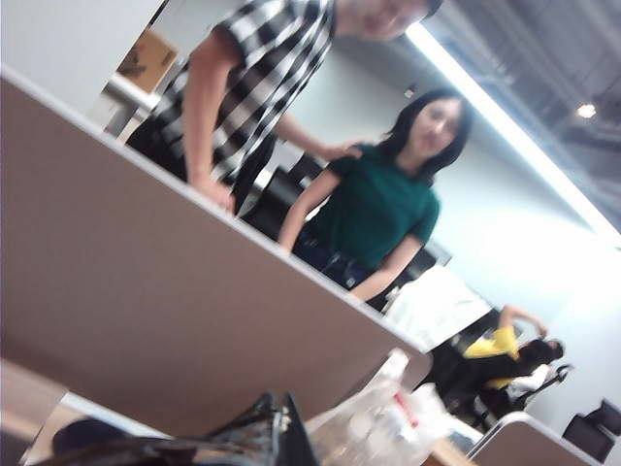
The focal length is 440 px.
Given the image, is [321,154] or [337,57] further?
[337,57]

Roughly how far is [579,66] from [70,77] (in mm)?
4259

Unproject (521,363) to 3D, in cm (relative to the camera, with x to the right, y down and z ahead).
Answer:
(148.8, 95.7, 321.6)

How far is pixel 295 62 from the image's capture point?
1.098 meters

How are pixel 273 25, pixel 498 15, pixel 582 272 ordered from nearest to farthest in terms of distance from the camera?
1. pixel 273 25
2. pixel 498 15
3. pixel 582 272

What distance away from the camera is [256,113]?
112.2cm

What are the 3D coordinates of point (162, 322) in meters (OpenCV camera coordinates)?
(-0.196, 0.116, 0.564)

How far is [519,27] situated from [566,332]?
116.06 inches

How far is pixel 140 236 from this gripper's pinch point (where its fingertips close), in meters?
0.470

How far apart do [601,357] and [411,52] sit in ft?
12.123

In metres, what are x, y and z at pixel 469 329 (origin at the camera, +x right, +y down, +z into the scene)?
(0.564, 0.361, 1.633)

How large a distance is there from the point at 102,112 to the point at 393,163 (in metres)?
2.446

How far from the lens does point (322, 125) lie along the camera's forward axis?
17.141ft

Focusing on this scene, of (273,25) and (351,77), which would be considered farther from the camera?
(351,77)

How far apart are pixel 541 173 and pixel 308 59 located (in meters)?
4.565

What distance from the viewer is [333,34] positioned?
1197 millimetres

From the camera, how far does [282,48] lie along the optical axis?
3.449 feet

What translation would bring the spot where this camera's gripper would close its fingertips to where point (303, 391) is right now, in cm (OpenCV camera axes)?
(-1.0, 19.5, 54.4)

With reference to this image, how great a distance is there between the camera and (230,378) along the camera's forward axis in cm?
61.1

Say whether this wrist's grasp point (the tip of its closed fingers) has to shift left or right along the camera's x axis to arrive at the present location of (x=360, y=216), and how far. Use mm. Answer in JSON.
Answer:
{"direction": "right", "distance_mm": 149}

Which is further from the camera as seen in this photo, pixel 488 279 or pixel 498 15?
pixel 488 279

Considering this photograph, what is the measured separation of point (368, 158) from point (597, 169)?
4197 millimetres

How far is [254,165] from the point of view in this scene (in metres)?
2.738

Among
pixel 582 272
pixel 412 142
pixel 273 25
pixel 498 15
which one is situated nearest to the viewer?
pixel 273 25

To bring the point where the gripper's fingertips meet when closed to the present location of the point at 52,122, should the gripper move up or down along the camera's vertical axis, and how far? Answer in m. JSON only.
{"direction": "up", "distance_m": 0.151}

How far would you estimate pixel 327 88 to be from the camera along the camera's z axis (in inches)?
206.95

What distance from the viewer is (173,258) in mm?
538
